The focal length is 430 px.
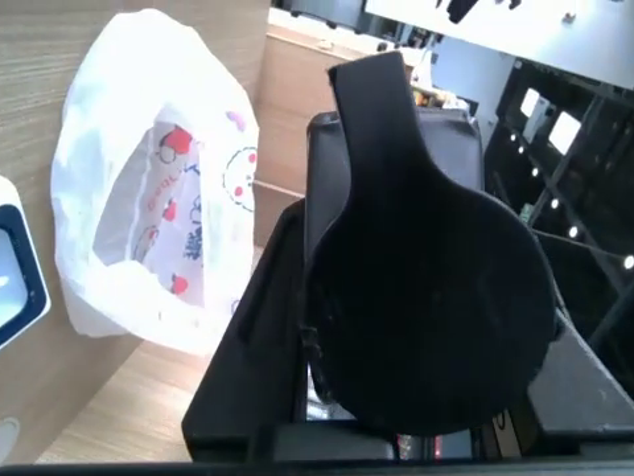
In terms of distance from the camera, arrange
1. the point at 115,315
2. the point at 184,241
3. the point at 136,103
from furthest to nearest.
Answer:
1. the point at 184,241
2. the point at 115,315
3. the point at 136,103

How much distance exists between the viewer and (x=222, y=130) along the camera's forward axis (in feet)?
1.599

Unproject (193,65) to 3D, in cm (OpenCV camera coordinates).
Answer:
(-11.8, -16.6, 41.9)

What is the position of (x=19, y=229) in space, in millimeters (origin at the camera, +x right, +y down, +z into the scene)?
(-192, -6, 288)

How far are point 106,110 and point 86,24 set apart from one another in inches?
2.94

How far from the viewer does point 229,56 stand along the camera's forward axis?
0.631 meters

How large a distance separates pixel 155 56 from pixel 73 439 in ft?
1.428

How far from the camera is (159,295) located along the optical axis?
52.5 centimetres

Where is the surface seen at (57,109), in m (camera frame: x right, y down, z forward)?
(-0.213, -0.106, 0.363)

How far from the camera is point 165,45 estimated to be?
37.3cm

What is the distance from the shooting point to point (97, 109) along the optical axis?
0.360 meters

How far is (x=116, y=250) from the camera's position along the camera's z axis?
0.501 meters

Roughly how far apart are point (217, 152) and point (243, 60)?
261 millimetres

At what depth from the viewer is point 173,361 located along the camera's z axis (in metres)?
0.627

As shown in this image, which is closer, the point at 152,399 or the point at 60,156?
the point at 60,156

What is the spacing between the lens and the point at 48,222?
0.394 metres

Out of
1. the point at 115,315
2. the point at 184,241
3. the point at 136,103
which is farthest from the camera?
the point at 184,241

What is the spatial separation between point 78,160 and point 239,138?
0.578 feet

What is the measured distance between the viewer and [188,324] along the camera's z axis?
1.686 ft

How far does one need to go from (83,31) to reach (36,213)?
15.8 centimetres

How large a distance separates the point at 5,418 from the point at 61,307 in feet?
0.360

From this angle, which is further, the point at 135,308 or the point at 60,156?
the point at 135,308

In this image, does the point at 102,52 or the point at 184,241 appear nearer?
the point at 102,52
